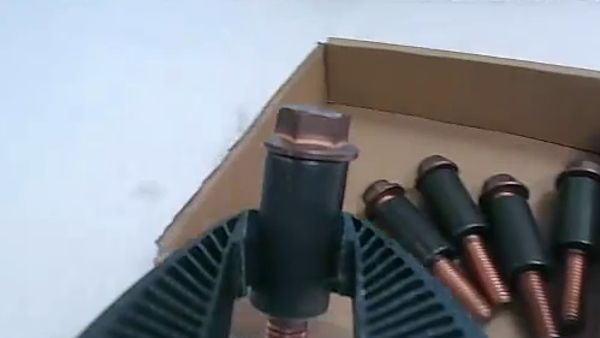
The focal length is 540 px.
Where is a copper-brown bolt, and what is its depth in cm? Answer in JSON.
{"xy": [387, 205], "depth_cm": 23.4}
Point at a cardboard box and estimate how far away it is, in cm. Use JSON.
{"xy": [518, 118], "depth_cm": 26.4}
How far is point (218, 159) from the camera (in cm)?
29.9
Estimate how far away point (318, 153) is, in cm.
11.5
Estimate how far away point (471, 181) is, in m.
0.255
